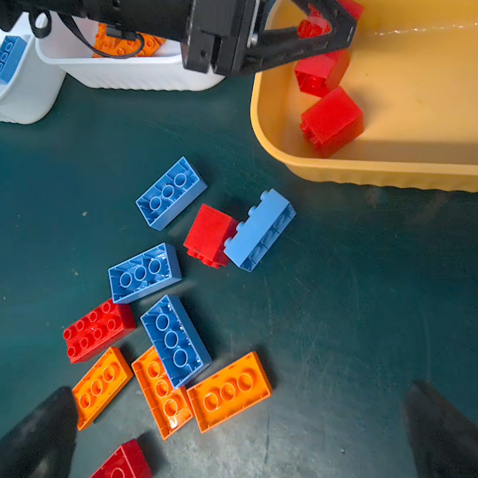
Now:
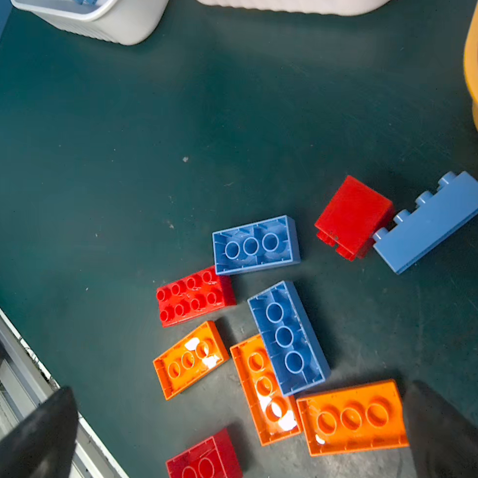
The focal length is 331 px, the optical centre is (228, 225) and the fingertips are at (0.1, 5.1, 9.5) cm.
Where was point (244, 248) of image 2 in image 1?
[135, 276]
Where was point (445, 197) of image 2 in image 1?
[262, 208]
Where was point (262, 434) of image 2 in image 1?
[163, 429]
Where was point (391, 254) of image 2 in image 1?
[235, 255]
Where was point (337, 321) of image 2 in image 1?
[214, 319]
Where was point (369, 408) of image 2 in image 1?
[240, 378]
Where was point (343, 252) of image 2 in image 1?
[206, 261]
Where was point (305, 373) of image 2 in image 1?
[190, 365]
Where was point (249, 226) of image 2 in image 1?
[137, 258]
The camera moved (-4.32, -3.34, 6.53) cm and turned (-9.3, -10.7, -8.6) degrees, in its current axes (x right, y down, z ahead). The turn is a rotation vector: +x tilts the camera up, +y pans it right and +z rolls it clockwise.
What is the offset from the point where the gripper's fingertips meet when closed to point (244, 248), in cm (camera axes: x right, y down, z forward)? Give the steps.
Match in image 1: (135, 276)
Lens distortion: small
Without the rotation = (135, 276) rotated by (9.3, 10.7, 8.6) degrees = (197, 212)
Disparity in x = 197 - 244 = -47 px
Pixels from centre = 197 - 228 = -31 px
Depth = (focal length * move right - pixels from centre * move ahead) / disparity = (331 * (-4.32) - (-31) * 6.53) / (-47) = (-1429.92 - (-202.43)) / (-47) = -1227.49 / (-47) = 26.1 cm
Right of the camera = (x - centre x) * depth / focal length = (244 - 228) * 26.1 / 331 = 1.3 cm
Down from the camera = (y - centre y) * depth / focal length = (248 - 225) * 26.1 / 331 = 1.8 cm
From the fingertips = (right, down, depth) - fingertips = (1.3, 1.8, 26.1) - (0.1, 5.1, 9.5) = (1.2, -3.3, 16.6) cm
Between the fingers? no
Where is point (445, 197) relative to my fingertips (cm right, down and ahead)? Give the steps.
Match in image 1: (262, 208)
Lens distortion: small
Without the rotation = (262, 208) rotated by (9.3, 10.7, 8.6) degrees = (334, 162)
Disparity in x = 334 - 445 = -111 px
Pixels from centre = 334 - 228 = 106 px
Depth = (focal length * move right - pixels from centre * move ahead) / disparity = (331 * (-4.32) - 106 * 6.53) / (-111) = (-1429.92 - 692.18) / (-111) = -2122.1 / (-111) = 19.1 cm
Right of the camera = (x - centre x) * depth / focal length = (445 - 228) * 19.1 / 331 = 12.5 cm
Down from the camera = (y - centre y) * depth / focal length = (197 - 225) * 19.1 / 331 = -1.6 cm
From the fingertips = (right, down, depth) - fingertips = (12.5, -1.6, 19.1) - (0.1, 5.1, 9.5) = (12.4, -6.7, 9.6) cm
Between the fingers? no
